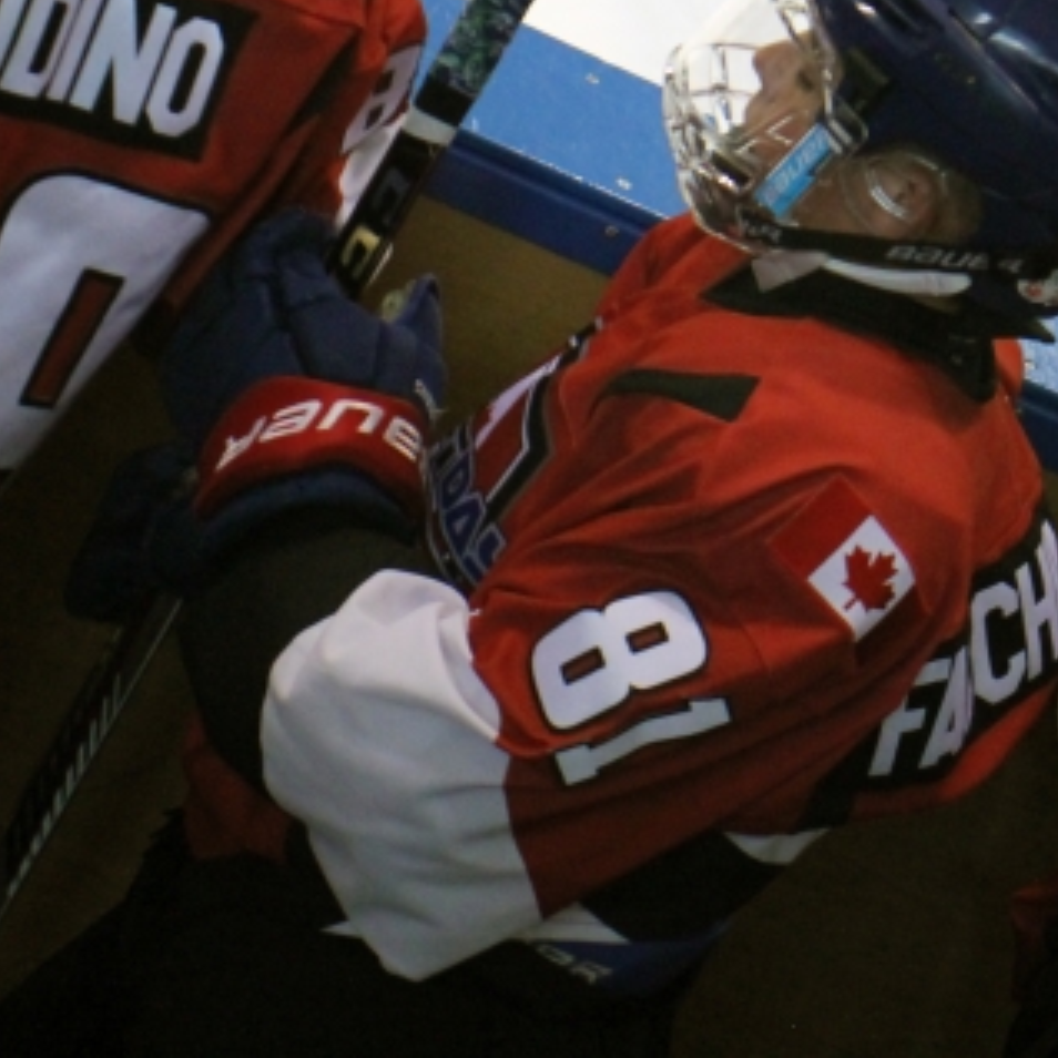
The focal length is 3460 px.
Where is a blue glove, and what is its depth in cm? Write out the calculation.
Location: (257, 424)
Opposite edges: (81, 617), (424, 277)
Size in the image = sqrt((424 - 81)**2 + (617 - 277)**2) = 483 px
Real size ~ 23.7 cm
Depth = focal length * real size / size in the image = 3460 * 23.7 / 483 = 169.8 cm
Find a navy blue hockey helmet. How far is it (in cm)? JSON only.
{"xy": [963, 88], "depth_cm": 159.0}
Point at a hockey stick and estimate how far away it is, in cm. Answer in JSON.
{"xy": [357, 267], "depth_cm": 184.4}
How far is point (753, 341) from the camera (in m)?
1.594
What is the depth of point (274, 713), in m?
1.549
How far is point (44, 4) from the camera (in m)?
1.587
